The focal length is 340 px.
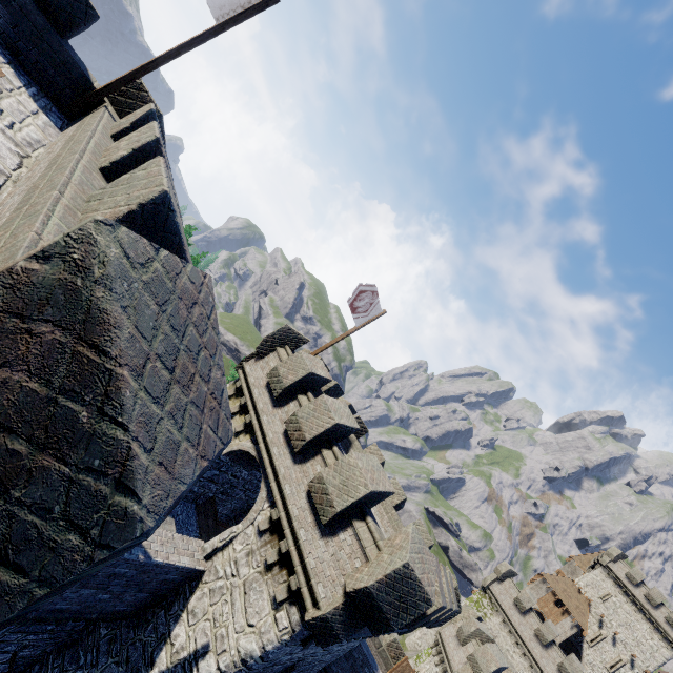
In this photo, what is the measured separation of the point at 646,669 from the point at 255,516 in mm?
60570

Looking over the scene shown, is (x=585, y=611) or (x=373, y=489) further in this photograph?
(x=585, y=611)

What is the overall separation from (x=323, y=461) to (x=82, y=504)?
10.6 metres

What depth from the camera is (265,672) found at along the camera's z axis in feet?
34.1

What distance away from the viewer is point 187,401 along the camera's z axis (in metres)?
1.89

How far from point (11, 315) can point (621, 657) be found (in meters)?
67.9

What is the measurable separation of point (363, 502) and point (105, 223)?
1026 centimetres

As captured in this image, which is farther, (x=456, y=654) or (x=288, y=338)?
(x=456, y=654)

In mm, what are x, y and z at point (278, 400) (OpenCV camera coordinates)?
(-2327, 2536, 13414)

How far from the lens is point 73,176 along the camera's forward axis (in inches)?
153

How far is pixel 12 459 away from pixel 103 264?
839mm

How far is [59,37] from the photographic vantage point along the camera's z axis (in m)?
7.31

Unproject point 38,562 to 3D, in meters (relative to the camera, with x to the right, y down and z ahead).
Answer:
(-1.17, 0.89, 1.32)

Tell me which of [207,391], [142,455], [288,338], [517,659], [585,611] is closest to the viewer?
[142,455]

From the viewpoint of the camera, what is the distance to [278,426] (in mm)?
12758

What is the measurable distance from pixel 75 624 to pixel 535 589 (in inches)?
2256

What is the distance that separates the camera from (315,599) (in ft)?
29.4

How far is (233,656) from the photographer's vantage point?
362 inches

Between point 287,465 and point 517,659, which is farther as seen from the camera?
point 517,659

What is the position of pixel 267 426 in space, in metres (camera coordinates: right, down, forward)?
(-2.64, 3.45, 12.92)

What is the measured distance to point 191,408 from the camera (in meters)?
1.94

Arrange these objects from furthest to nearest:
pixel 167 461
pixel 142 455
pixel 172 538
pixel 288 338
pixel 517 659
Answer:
pixel 517 659 > pixel 288 338 > pixel 172 538 > pixel 167 461 > pixel 142 455

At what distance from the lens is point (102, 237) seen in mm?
1354
